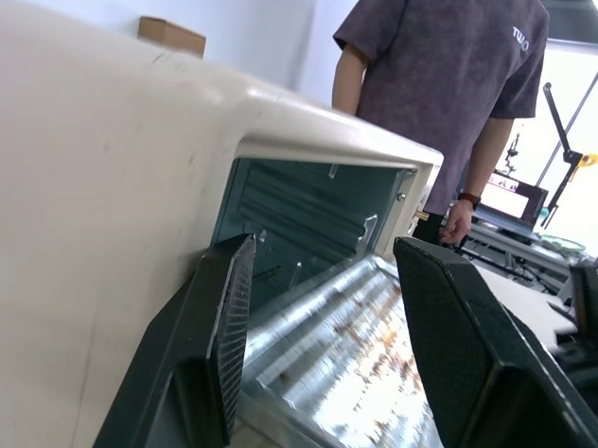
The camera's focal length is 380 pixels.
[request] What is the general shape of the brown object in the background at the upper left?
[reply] Box-shaped.
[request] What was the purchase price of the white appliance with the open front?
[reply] The photo cannot show this.
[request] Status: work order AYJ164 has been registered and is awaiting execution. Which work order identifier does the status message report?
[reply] AYJ164
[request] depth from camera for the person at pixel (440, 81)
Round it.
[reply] 89 centimeters
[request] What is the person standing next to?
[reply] An open, box-like appliance.
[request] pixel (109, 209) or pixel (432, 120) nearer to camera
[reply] pixel (109, 209)
